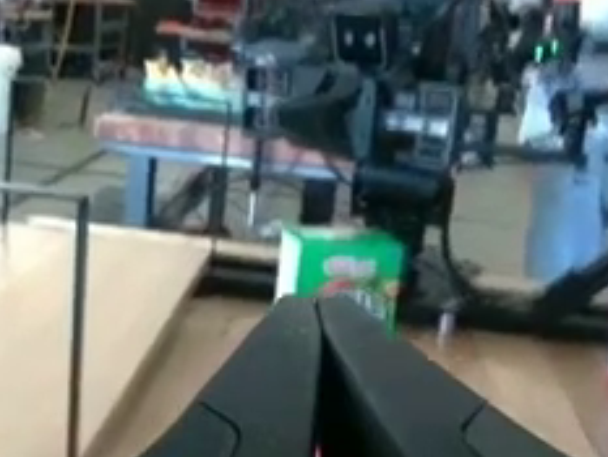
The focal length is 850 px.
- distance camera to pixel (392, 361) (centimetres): 8.5
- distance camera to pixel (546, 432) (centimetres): 59.5
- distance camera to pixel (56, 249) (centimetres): 72.2
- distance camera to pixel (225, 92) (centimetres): 201.7
